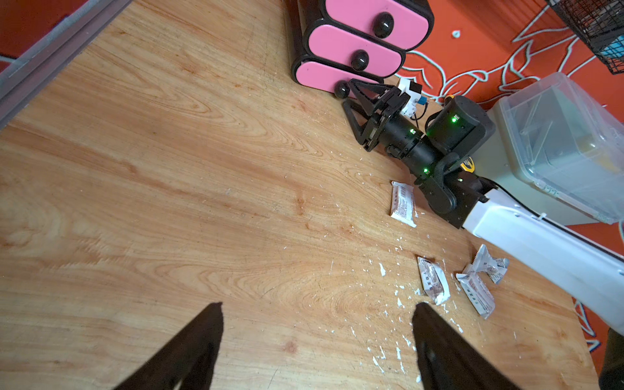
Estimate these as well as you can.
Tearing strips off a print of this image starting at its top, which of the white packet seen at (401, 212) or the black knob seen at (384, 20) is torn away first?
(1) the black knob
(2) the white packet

1

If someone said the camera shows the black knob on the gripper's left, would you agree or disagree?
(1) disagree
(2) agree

1

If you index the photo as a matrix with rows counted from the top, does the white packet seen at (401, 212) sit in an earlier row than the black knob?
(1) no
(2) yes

1

